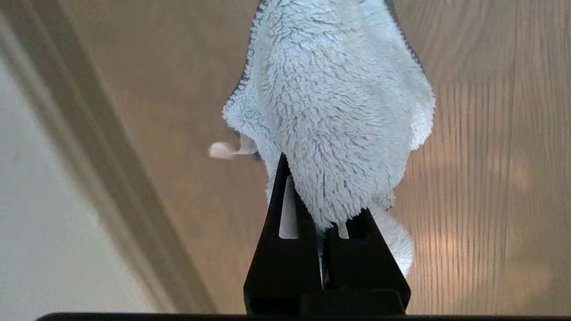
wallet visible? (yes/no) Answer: No.
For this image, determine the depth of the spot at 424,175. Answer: Close to 27.2 cm.
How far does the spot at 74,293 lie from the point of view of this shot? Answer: 26.8 cm or so.
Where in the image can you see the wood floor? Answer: 490,156
